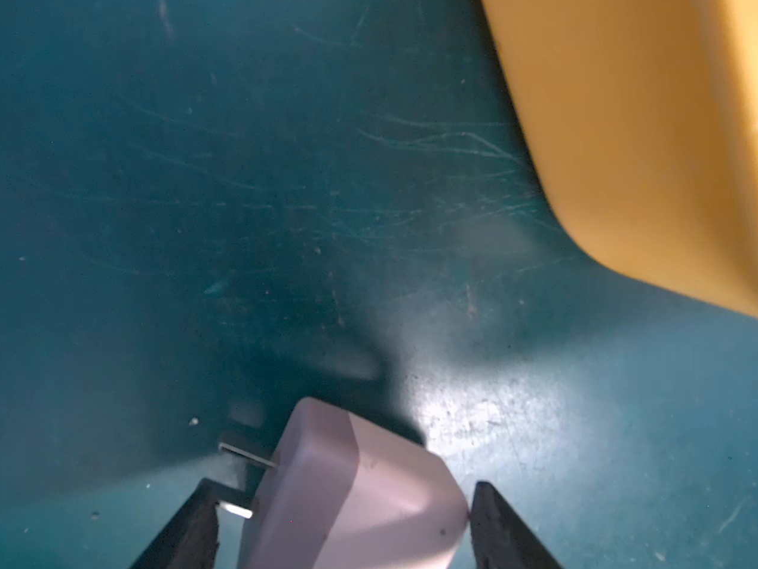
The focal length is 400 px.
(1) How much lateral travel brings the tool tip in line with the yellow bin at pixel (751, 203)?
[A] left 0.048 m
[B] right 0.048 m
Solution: B
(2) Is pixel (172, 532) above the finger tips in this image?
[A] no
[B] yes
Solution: A
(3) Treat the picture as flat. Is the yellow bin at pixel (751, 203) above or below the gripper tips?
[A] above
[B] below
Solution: A
